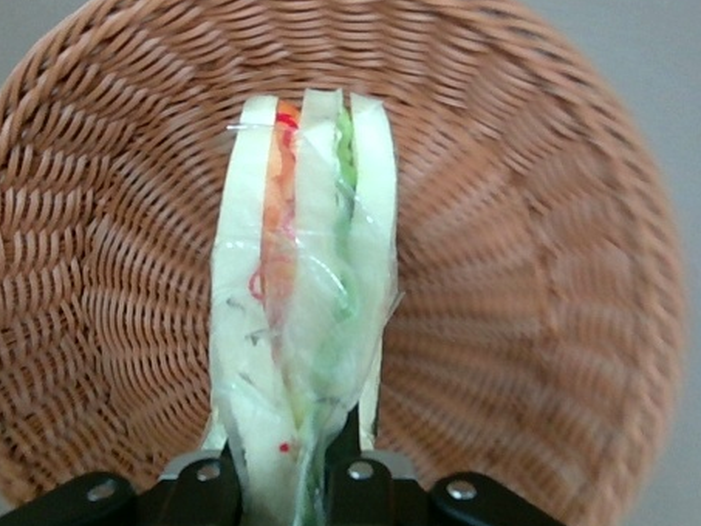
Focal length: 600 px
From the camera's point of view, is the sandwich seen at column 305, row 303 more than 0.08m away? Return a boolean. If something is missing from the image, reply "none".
True

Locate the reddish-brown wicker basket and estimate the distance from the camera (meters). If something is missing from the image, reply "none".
column 81, row 256, 0.283m

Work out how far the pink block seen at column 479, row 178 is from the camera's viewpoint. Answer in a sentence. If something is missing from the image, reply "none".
none

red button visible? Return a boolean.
False

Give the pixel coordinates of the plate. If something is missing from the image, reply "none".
none

